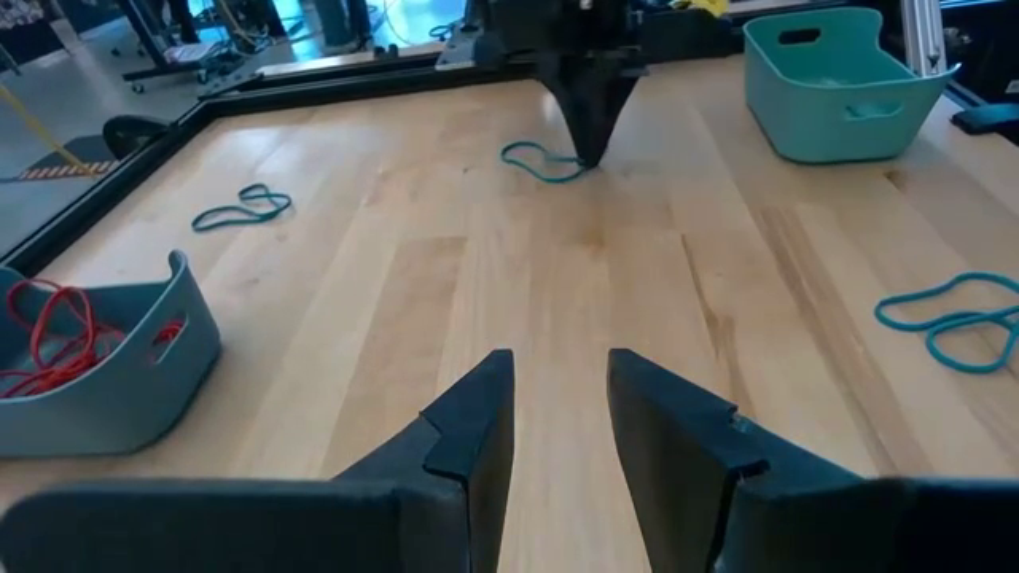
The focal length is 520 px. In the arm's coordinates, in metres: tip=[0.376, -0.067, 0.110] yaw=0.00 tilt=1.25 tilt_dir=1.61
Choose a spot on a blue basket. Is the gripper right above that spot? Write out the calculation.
Blue basket: pixel (112, 411)
Spot straight below the gripper: below the image
Error right in the image ≈ -0.205 m
Error up in the image ≈ 0.074 m
Image right, in the arm's axes = (cos(yaw), sin(yaw)) = (cos(0.00), sin(0.00)) = (1.000, 0.000)
Image up, in the arm's axes = (-sin(yaw), cos(yaw)) = (0.000, 1.000)
Move = error right × image right + error up × image up = -0.205 × (1.000, 0.000) + 0.074 × (0.000, 1.000) = (-0.205, 0.074) m
Target = tip + move = (0.376, -0.067) + (-0.205, 0.074) = (0.171, 0.007) m
Distance to move = √((-0.205)² + 0.074²) = 0.218 m
Lined up (within 0.02 m)? 0.218 ≥ 0.02, so no
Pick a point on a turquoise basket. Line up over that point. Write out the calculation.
Turquoise basket: pixel (839, 102)
Spot straight below the gripper: below the image
Error right in the image ≈ 0.190 m
Error up in the image ≈ 0.253 m
Image right, in the arm's axes = (cos(yaw), sin(yaw)) = (cos(0.00), sin(0.00)) = (1.000, 0.000)
Image up, in the arm's axes = (-sin(yaw), cos(yaw)) = (0.000, 1.000)
Move = error right × image right + error up × image up = 0.190 × (1.000, 0.000) + 0.253 × (0.000, 1.000) = (0.190, 0.253) m
Target = tip + move = (0.376, -0.067) + (0.190, 0.253) = (0.566, 0.186) m
Distance to move = √(0.190² + 0.253²) = 0.316 m
Lined up already (within 0.02 m)? 0.316 ≥ 0.02, so no
